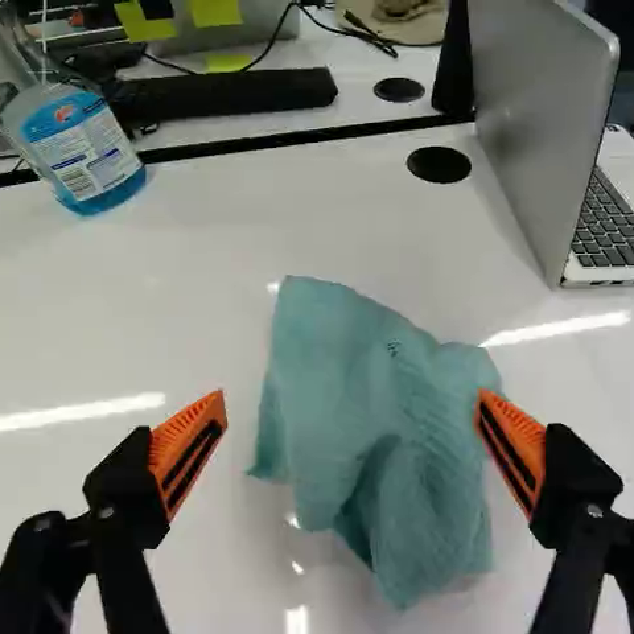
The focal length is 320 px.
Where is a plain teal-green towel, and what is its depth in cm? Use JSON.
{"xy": [381, 435], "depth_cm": 18.4}
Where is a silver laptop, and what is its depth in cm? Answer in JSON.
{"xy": [547, 119], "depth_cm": 24.5}
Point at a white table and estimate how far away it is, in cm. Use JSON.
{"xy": [70, 305], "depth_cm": 32.4}
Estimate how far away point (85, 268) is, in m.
0.350
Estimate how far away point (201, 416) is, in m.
0.155
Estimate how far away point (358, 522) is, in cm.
20.1
